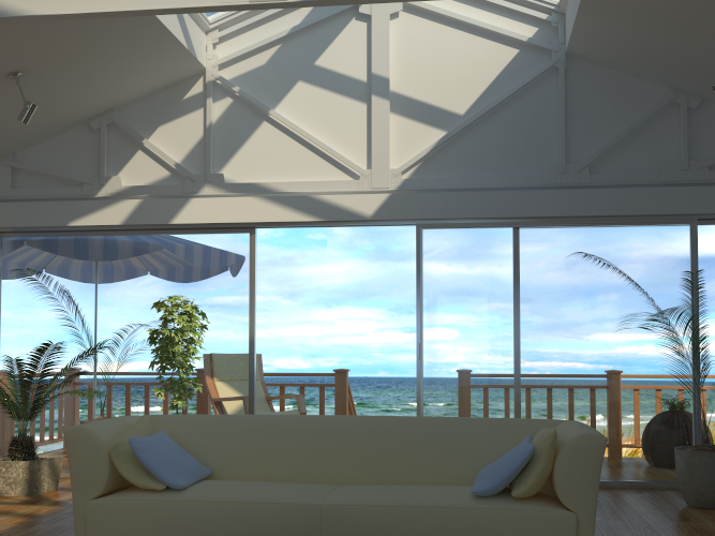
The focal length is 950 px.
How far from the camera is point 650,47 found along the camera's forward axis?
6.55m

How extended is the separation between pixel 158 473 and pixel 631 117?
15.3 feet

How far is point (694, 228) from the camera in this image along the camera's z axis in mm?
7037

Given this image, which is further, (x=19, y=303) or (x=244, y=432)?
(x=19, y=303)

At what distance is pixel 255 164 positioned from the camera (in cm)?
755

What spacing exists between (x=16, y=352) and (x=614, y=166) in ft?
16.3

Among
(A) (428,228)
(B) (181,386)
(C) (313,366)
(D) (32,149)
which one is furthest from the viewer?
(C) (313,366)

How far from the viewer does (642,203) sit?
23.1 ft

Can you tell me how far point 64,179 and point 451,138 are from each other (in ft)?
10.3

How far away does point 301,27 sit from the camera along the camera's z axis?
754 centimetres

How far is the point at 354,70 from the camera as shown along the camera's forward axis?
752cm

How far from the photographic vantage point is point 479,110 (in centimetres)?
731

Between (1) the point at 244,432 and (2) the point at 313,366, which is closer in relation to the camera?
(1) the point at 244,432

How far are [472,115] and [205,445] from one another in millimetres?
3667

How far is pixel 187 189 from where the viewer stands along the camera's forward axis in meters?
7.55

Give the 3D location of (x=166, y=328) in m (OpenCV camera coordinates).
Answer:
(-1.41, 0.45, 6.96)

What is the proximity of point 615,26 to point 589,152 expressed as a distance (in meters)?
1.10

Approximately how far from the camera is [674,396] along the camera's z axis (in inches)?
274

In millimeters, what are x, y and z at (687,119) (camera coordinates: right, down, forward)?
(2451, -1100, 7165)

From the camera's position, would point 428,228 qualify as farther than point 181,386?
Yes

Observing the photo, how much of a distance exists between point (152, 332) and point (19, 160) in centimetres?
201

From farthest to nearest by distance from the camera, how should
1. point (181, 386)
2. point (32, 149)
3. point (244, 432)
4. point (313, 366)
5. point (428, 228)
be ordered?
point (313, 366), point (32, 149), point (428, 228), point (181, 386), point (244, 432)

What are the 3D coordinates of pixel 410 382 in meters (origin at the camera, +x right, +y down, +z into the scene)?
(0.76, 1.66, 13.79)
